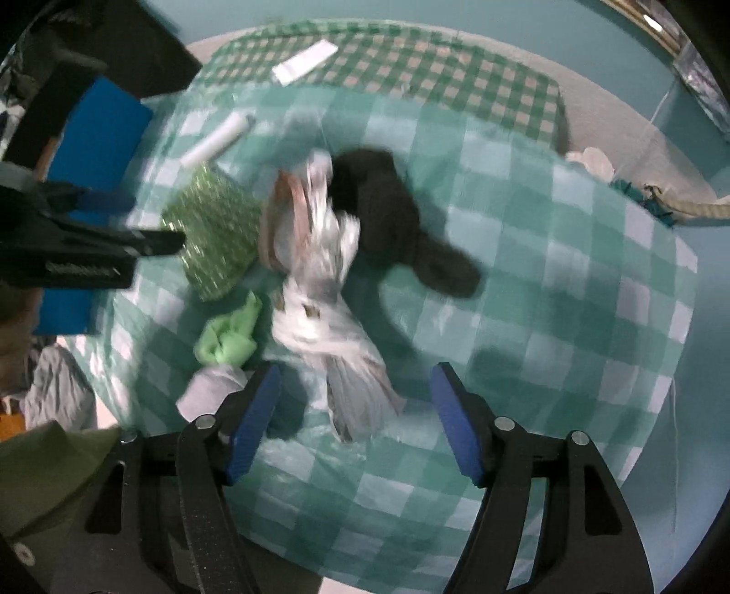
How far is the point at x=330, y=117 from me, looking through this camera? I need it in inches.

That's 7.3 in.

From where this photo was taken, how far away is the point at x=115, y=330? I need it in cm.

22.2 cm from the camera.

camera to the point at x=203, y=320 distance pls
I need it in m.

Close to 0.194 m.

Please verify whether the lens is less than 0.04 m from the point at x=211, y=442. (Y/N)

N

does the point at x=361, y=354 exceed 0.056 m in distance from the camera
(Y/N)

Y

